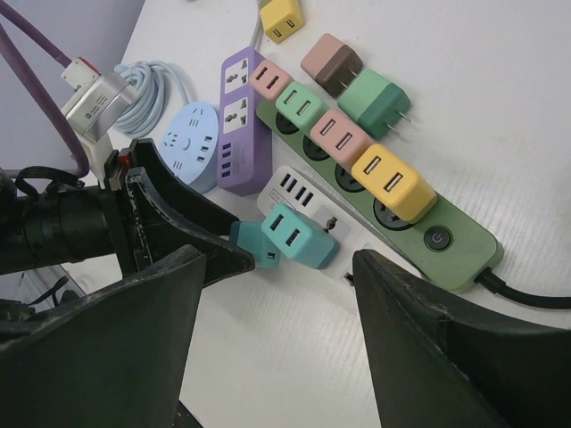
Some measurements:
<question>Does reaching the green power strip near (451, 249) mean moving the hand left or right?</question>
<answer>Right.</answer>
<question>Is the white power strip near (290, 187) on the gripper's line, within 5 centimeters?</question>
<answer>No.</answer>
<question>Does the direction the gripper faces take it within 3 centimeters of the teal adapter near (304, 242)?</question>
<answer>No.</answer>
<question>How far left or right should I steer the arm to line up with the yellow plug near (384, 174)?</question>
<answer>Right by 6.1 centimeters.</answer>
